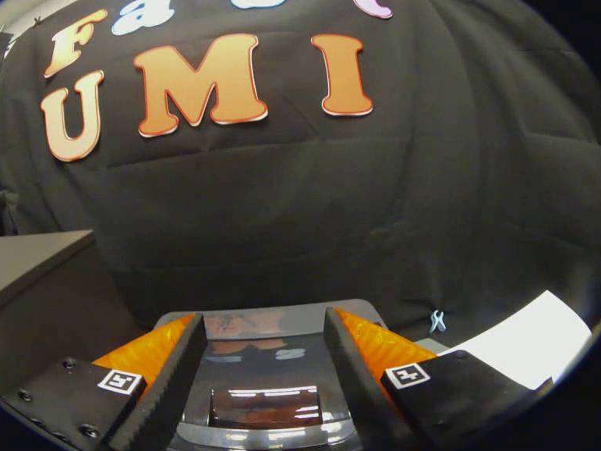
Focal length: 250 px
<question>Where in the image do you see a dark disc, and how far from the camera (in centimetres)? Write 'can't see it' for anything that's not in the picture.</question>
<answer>can't see it</answer>
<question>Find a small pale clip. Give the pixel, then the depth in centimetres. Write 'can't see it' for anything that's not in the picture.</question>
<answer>(437,321), 107.8 centimetres</answer>
